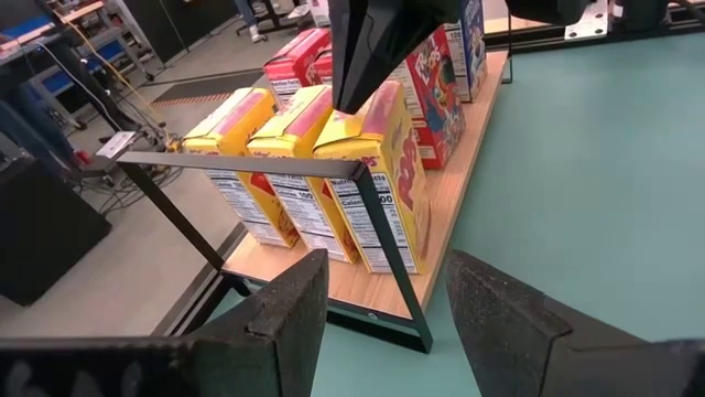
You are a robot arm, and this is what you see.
- Camera-to-spot at 665,306 range? Answer in a sentence.
- The z-distance from the camera to the spot at 665,306 is 0.24 m.
- Hey, which is nearer the camera, the spot at 214,67 or the spot at 86,186? Answer in a sentence.
- Of the spot at 214,67 and the spot at 86,186, the one in front from the camera's view is the spot at 86,186.
- What distance separates the spot at 40,221 from the camera? Answer in a sentence.
- Looking through the camera, the spot at 40,221 is about 1.87 m away.
- the spot at 556,290 or the spot at 33,23 nearer to camera
Answer in a sentence.
- Between the spot at 556,290 and the spot at 33,23, the lens is nearest to the spot at 556,290.
- What's the spatial distance between the spot at 527,248 and the spot at 665,306? Answer in a sentence.
- The spot at 527,248 and the spot at 665,306 are 0.10 m apart.
- How far off is the spot at 527,248 from whoever took this picture? Answer in a sentence.
- The z-distance from the camera to the spot at 527,248 is 0.30 m.
- I'd like to know the distance between the spot at 40,221 and the spot at 33,23. Answer in a sentence.
- The distance of the spot at 40,221 from the spot at 33,23 is about 1.93 m.
- Judging from the image, how far is the spot at 556,290 from the spot at 214,67? Answer in a sentence.
- The spot at 556,290 and the spot at 214,67 are 4.53 m apart.
